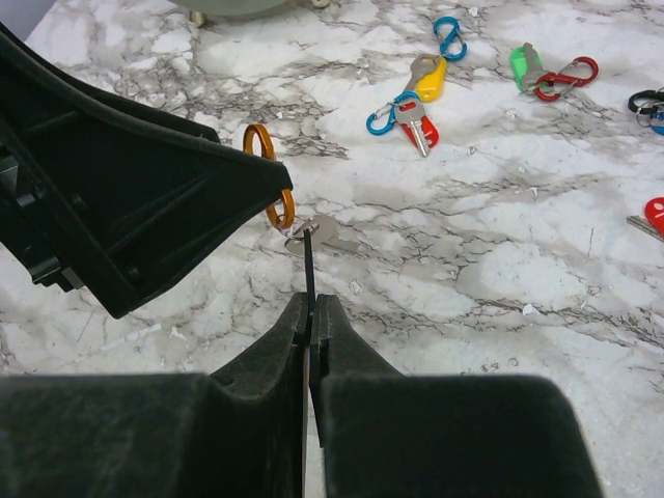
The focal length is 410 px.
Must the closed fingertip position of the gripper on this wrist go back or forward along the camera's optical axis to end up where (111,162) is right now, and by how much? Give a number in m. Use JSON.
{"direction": "back", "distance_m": 0.020}

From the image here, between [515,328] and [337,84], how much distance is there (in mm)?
269

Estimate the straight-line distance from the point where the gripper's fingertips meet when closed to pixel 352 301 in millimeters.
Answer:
165

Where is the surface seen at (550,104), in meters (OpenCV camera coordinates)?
(0.173, -0.117, 0.324)

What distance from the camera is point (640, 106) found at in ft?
0.959

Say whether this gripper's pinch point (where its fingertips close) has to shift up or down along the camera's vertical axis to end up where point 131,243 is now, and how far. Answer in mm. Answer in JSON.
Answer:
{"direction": "up", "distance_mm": 21}

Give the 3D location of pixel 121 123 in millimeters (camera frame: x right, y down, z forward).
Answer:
(-64, -38, 122)

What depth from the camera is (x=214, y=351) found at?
329 millimetres

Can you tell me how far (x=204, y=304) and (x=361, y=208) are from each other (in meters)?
0.155

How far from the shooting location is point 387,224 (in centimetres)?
32.6

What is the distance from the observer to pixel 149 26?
0.507 m

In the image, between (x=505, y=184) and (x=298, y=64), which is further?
(x=298, y=64)

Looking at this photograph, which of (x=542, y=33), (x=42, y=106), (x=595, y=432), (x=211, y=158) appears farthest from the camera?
(x=542, y=33)

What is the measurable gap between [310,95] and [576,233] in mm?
261

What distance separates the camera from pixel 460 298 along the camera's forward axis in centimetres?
29.1

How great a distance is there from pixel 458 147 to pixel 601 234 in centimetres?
12.3

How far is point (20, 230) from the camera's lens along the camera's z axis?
13.4 centimetres

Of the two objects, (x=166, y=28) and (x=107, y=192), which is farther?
(x=166, y=28)

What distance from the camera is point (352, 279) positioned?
31.8 cm

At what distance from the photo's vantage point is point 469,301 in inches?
11.35

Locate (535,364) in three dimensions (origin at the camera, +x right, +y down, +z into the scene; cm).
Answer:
(13.1, 7.4, 26.3)

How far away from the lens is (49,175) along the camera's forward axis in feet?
0.389

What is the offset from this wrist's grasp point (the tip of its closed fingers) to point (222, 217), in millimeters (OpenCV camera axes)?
(-37, -31, 12)

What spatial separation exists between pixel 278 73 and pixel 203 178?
31.0 cm

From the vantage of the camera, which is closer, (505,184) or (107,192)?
(107,192)

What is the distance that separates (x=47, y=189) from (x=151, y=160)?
33 mm

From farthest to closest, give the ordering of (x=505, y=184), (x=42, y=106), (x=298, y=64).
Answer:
(x=298, y=64) > (x=505, y=184) > (x=42, y=106)
